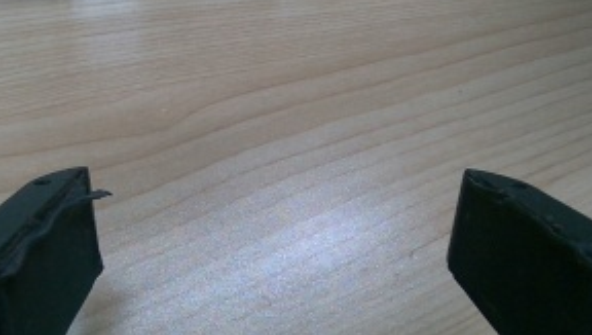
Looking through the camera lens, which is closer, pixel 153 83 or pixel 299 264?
pixel 299 264

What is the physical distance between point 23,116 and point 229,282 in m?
0.084

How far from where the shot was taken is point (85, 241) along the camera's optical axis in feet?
0.289

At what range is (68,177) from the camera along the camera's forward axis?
0.085 meters

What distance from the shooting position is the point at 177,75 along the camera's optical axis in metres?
0.159

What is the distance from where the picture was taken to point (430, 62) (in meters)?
0.201

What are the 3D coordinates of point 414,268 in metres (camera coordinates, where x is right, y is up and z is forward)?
(0.035, -0.031, 0.138)

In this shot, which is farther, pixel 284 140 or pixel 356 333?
pixel 284 140

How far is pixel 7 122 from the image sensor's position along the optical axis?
0.426 ft

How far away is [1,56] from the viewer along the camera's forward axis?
144 mm

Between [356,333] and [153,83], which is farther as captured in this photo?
[153,83]

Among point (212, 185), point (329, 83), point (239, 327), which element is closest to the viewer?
point (239, 327)

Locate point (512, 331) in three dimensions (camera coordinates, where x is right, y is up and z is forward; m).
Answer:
(0.039, -0.030, 0.084)

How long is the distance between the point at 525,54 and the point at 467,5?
1.49 inches

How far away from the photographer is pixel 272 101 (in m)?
0.164

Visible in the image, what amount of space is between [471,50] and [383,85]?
0.187ft

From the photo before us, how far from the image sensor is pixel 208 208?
13.1 cm

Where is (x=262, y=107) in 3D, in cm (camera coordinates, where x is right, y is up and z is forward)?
(-1.3, 2.1, 16.1)

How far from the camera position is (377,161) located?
16.0cm

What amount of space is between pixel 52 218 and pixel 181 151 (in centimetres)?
6.9

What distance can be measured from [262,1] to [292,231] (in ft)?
0.367

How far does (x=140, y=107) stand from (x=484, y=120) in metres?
0.133

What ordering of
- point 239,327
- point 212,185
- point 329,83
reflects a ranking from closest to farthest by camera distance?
1. point 239,327
2. point 212,185
3. point 329,83
